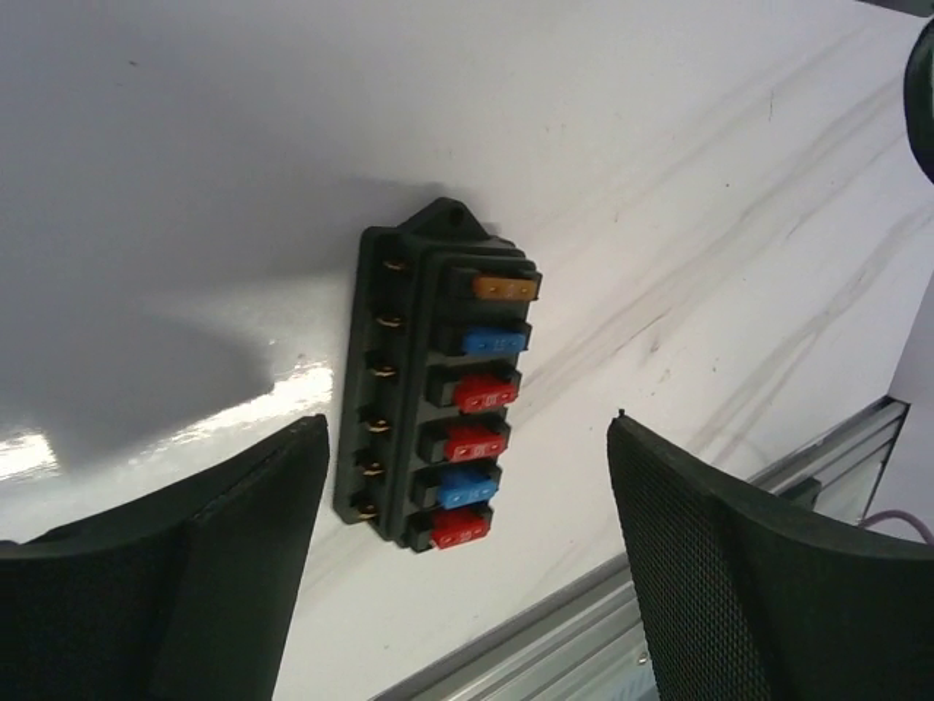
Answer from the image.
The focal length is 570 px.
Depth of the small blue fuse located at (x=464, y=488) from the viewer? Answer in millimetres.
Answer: 167 mm
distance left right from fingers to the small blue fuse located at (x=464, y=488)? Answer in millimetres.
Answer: right by 5 mm
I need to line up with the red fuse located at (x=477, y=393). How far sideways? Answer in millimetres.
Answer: right by 9 mm
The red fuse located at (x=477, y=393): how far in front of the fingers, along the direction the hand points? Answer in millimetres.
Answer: 9 mm
